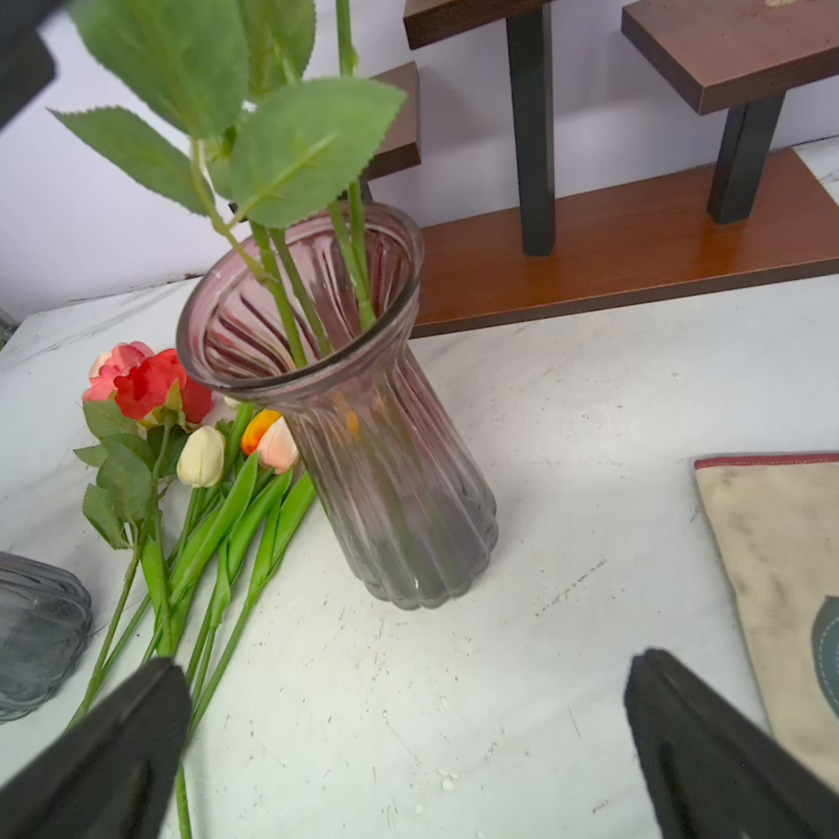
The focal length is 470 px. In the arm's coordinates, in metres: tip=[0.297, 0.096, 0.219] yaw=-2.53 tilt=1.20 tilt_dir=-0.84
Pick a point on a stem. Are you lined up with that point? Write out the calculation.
Stem: at (314, 321)
Going straight down, the gripper lands at: (516, 787)
Gap right in the picture: about -0.044 m
Gap up in the picture: about 0.132 m
Picture right, in the arm's axes = (cos(yaw), sin(yaw)) = (cos(-2.53), sin(-2.53)) = (-0.819, -0.574)
Picture up, in the arm's axes = (-sin(yaw), cos(yaw)) = (0.574, -0.819)
Move = gap right * picture right + gap up * picture up = -0.044 * (-0.819, -0.574) + 0.132 * (0.574, -0.819) = (0.112, -0.083) m
Goal = tip + move = (0.297, 0.096) + (0.112, -0.083) = (0.409, 0.013) m
Length of the move = sqrt(0.112^2 + (-0.083)^2) = 0.139 m
Lined up (within 0.02 m)? 0.139 >= 0.02, so no
